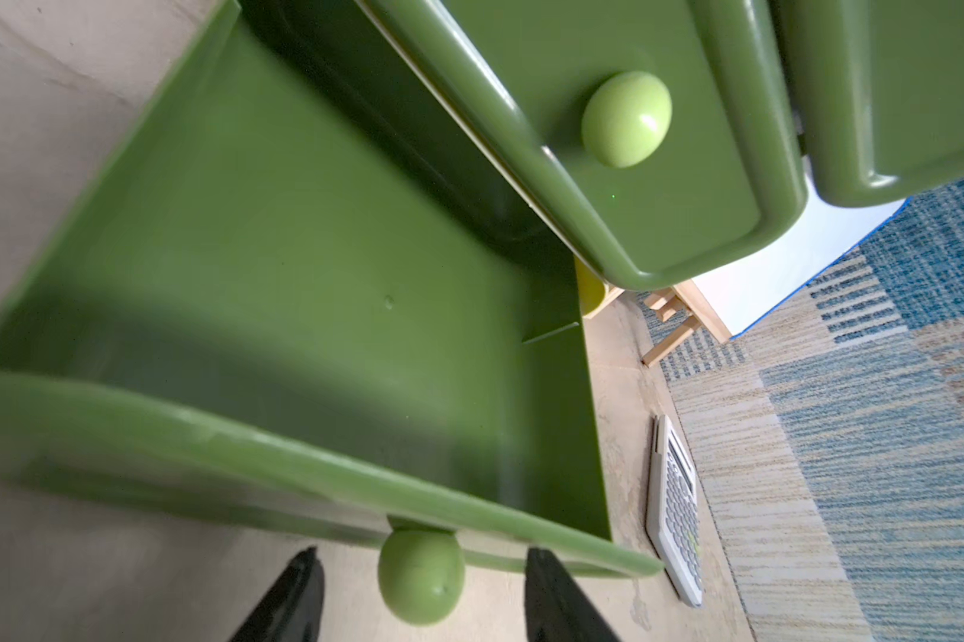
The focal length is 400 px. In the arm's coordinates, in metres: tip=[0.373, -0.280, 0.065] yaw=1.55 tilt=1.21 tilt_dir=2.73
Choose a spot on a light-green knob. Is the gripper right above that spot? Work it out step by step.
Light-green knob: pixel (420, 577)
Spot straight below the gripper: (429, 569)
Error right in the image ≈ -0.001 m
Error up in the image ≈ -0.002 m
Image right, in the arm's axes = (cos(yaw), sin(yaw)) = (cos(1.55), sin(1.55)) = (0.021, 1.000)
Image up, in the arm's axes = (-sin(yaw), cos(yaw)) = (-1.000, 0.021)
Move = error right × image right + error up × image up = -0.001 × (0.021, 1.000) + (-0.002) × (-1.000, 0.021) = (0.002, -0.001) m
New position = tip + move = (0.373, -0.280) + (0.002, -0.001) = (0.375, -0.281) m
Distance to move = √(0.002² + (-0.001)²) = 0.002 m
Lined up (within 0.02 m)? 0.002 < 0.02, so yes
